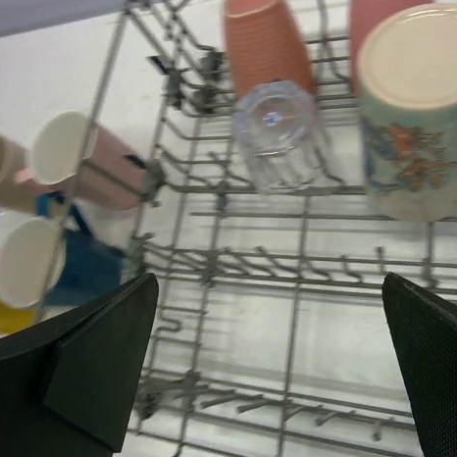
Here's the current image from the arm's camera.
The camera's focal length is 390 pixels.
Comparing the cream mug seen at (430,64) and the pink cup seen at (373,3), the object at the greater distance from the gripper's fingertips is the pink cup.
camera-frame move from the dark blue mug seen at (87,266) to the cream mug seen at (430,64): 258 mm right, 124 mm up and 157 mm back
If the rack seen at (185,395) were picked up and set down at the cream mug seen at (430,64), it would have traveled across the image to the right.
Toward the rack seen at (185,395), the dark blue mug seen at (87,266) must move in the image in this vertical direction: down.
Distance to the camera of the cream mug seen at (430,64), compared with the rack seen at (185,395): closer.
